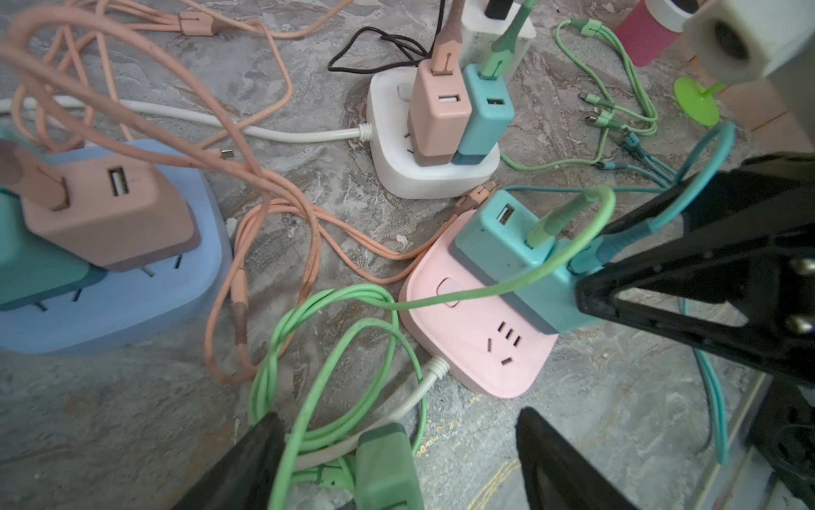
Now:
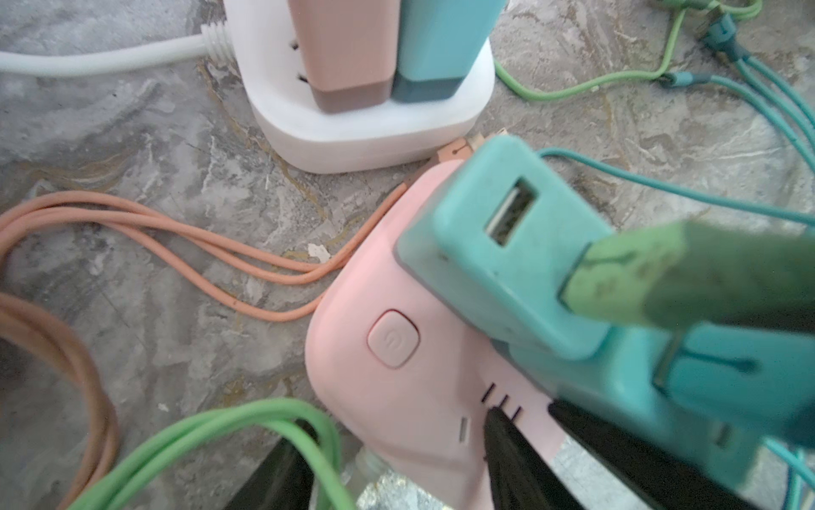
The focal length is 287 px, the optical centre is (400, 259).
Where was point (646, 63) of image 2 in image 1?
[587, 155]
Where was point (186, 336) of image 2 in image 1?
[333, 275]
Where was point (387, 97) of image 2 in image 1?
[449, 161]
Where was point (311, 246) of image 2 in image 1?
[398, 236]
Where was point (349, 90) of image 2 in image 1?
[436, 156]
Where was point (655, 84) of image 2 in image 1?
[593, 167]
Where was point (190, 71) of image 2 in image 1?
[340, 143]
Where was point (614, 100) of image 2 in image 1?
[569, 174]
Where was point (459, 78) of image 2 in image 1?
[484, 155]
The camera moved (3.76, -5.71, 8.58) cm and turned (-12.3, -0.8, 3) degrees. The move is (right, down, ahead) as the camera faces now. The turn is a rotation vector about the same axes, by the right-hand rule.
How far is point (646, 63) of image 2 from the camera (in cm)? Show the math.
Match in image 1: (587, 155)
Lens distortion: small, but non-square pixels can throw off triangulation
Estimated depth ≈ 17.8 cm
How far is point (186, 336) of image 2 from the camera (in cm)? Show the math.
Match in image 1: (333, 275)
Lens distortion: small
With the camera's turn undone = (333, 275) rotated by (12.3, 0.8, -3) degrees = (336, 216)
Disparity in x = 336 - 186 = 150 px
Pixels from centre = 336 - 400 = -64 px
Depth = (focal length · move right - pixels from centre · move ahead) / disparity = (287 · 3.76 - (-64) · 8.58) / 150 = (1079.12 - (-549.12)) / 150 = 1628.24 / 150 = 10.9 cm
